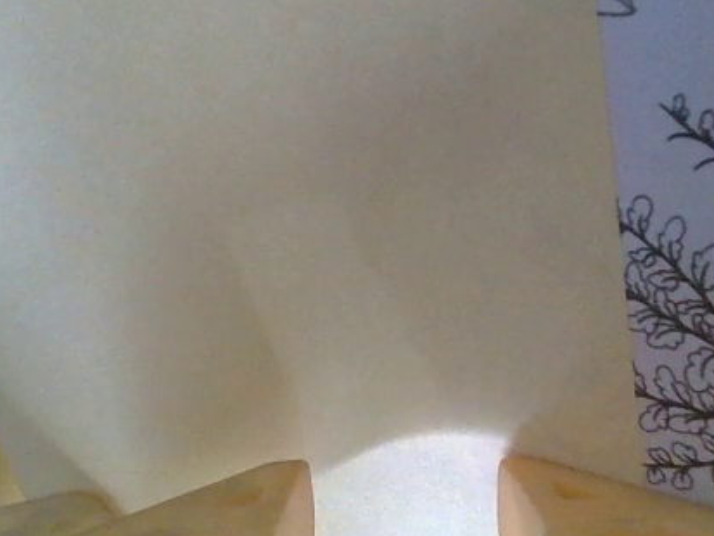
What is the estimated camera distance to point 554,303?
0.07 meters

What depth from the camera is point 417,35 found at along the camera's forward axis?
0.07 meters

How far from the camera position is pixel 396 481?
0.359 feet

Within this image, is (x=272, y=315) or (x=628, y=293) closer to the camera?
(x=628, y=293)

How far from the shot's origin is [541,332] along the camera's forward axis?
78 millimetres

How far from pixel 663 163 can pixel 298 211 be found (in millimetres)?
53

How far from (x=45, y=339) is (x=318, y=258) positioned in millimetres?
91

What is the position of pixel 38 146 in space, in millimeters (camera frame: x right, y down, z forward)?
(-63, -24, 137)

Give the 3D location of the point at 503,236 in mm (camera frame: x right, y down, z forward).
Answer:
(17, -4, 76)

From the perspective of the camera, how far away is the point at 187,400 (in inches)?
5.60

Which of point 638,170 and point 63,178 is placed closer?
point 638,170

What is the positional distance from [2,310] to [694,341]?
0.15 metres

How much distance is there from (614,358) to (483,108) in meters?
0.03

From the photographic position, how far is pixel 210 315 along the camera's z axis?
125 mm

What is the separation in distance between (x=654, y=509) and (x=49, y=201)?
12.5 cm

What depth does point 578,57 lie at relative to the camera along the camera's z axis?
6.1cm

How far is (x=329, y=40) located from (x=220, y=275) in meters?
0.05

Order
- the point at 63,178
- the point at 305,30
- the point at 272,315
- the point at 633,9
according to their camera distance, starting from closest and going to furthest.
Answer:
the point at 633,9
the point at 305,30
the point at 272,315
the point at 63,178

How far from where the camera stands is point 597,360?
0.07 meters

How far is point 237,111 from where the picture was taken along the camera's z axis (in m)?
0.10

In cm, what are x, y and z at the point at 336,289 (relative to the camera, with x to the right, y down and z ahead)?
(-0.3, 0.3, 10.0)

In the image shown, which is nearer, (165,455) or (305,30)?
(305,30)

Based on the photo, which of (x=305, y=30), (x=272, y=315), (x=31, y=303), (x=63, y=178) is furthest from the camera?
(x=31, y=303)
